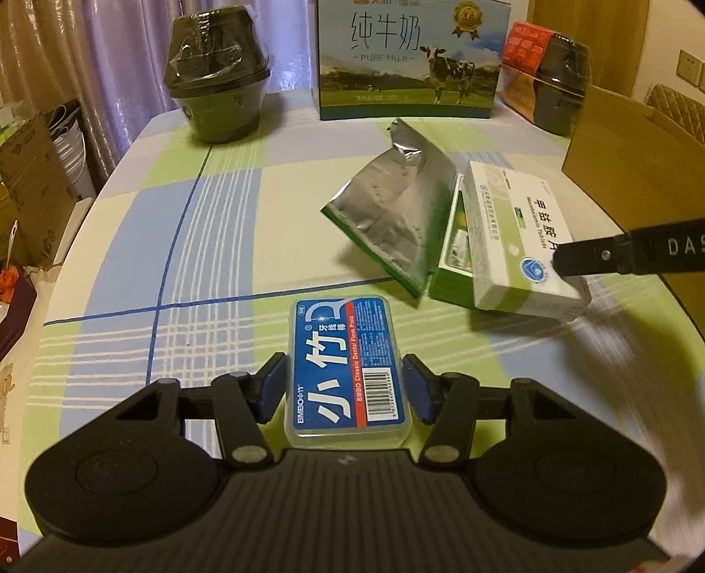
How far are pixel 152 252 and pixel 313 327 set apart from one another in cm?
17.9

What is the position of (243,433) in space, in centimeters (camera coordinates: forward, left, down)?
(6.8, 2.4, 3.5)

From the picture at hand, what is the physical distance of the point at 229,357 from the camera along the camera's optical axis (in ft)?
0.616

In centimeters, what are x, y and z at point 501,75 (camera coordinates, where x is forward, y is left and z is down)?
(47.7, -28.7, -38.3)

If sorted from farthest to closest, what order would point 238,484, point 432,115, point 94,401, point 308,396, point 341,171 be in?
point 432,115, point 341,171, point 94,401, point 308,396, point 238,484

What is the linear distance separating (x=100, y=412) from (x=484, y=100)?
576mm

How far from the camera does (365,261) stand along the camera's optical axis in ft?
0.788

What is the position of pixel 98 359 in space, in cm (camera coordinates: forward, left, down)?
(17.8, 17.4, 5.4)

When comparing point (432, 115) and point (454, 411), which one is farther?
point (432, 115)

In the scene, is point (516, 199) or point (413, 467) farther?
point (516, 199)

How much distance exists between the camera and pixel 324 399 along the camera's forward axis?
0.426ft

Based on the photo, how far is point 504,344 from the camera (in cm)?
19.3

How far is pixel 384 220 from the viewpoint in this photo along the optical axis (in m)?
0.207

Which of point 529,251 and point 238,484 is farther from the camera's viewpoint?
point 529,251

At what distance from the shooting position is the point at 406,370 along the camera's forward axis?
0.436 ft

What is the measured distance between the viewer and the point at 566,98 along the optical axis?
0.373 metres

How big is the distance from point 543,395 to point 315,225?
218 millimetres

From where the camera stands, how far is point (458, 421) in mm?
73

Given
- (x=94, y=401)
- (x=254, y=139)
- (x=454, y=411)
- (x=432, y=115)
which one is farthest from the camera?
(x=432, y=115)

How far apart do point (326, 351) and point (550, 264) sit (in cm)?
13.3

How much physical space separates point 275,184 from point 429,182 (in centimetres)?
15.0

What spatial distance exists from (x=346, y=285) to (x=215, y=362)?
10.0 cm

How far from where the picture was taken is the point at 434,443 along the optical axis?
0.065m
